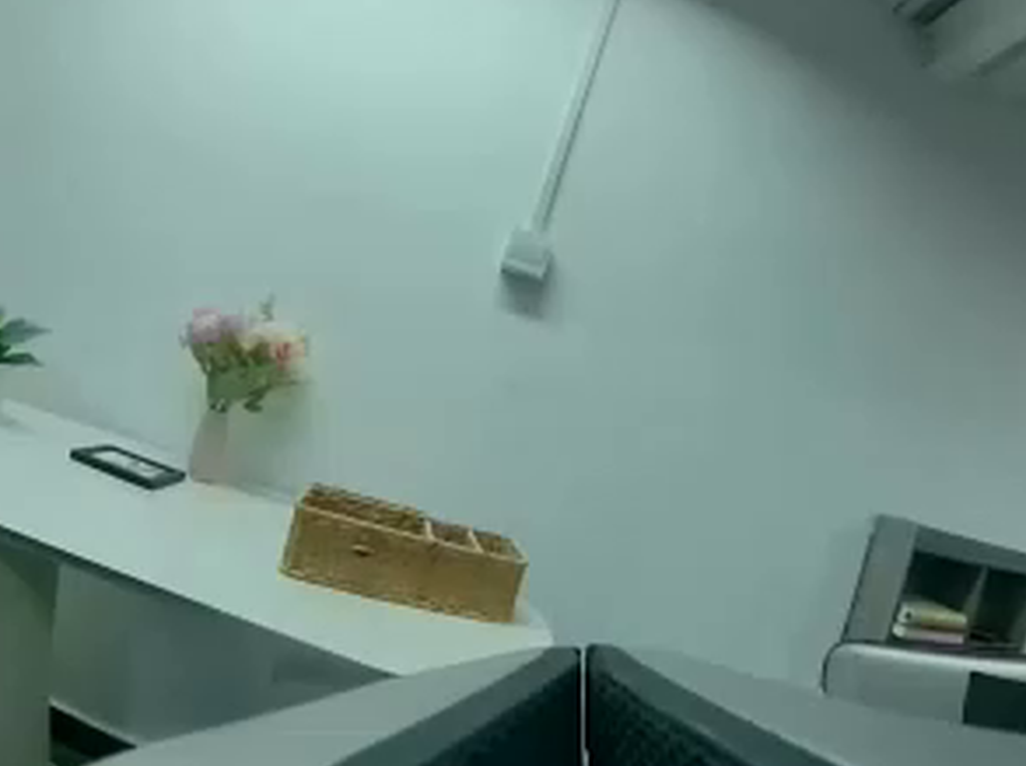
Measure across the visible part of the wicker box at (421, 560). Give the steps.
Physical size: about 31.4 cm
Endpoints: (292, 528), (523, 586)
Size in the image = sqrt((523 - 292)^2 + (586 - 528)^2) = 238 px
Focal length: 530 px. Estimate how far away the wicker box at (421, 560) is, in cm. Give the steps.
Distance from the camera = focal length * physical size / size in the image = 530 * 31.4 / 238 = 69.9 cm
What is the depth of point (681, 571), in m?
1.153
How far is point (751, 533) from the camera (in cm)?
119.9
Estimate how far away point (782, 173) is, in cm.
127.7
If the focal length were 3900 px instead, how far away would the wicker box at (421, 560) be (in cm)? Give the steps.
Distance from the camera = focal length * physical size / size in the image = 3900 * 31.4 / 238 = 514.5 cm
